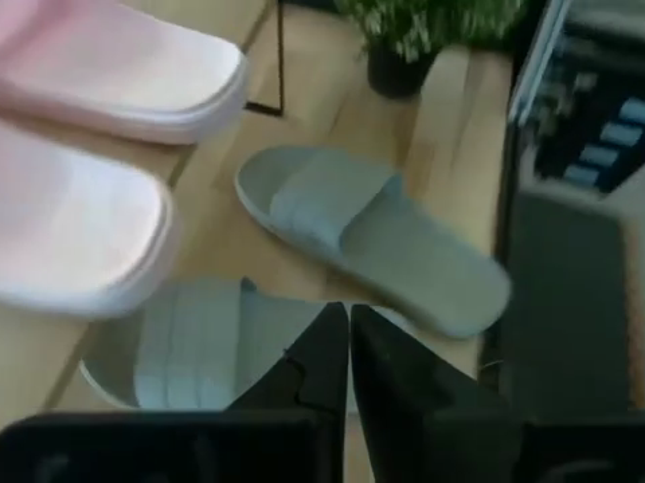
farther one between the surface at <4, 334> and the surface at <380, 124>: The surface at <380, 124>
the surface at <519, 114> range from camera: 19.8 inches
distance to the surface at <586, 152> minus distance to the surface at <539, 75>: 5.7 inches
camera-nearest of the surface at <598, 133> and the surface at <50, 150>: The surface at <50, 150>
